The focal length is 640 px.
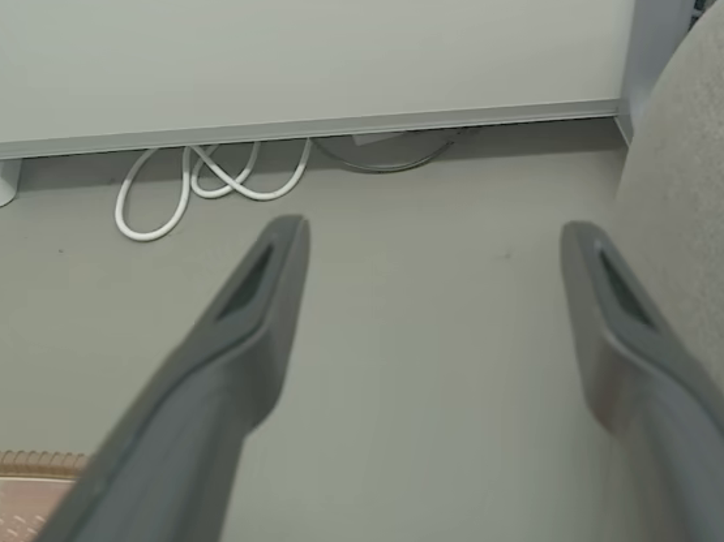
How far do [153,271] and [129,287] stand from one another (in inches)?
0.96

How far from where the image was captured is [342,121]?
0.616 meters

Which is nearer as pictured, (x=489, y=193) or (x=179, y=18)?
(x=179, y=18)

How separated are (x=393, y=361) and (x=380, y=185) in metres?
0.213

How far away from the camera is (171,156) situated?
735mm

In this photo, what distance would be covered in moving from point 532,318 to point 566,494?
147 mm

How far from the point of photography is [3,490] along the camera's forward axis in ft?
1.150

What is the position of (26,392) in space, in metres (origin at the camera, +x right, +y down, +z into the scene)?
(-0.269, 0.097, 0.557)

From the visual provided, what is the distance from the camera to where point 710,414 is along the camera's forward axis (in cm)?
6.8

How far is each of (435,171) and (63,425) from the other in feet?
1.325

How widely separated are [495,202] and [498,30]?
0.563ft

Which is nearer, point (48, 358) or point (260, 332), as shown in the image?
point (260, 332)

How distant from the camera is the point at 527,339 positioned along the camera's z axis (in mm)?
518

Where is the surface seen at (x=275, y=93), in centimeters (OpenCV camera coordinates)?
(-8.0, -16.7, 59.3)

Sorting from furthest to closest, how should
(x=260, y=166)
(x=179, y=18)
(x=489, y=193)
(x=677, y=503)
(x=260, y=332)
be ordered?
(x=260, y=166) > (x=489, y=193) > (x=179, y=18) > (x=260, y=332) > (x=677, y=503)

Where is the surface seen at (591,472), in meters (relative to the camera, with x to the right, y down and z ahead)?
(0.160, 0.141, 0.443)

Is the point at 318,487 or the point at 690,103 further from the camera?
the point at 318,487

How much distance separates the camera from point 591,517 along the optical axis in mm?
424

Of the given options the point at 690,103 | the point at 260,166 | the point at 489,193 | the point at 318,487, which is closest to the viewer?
the point at 690,103

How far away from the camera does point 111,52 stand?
0.570m

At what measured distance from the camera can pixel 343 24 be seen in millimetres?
535

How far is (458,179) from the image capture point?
2.150ft
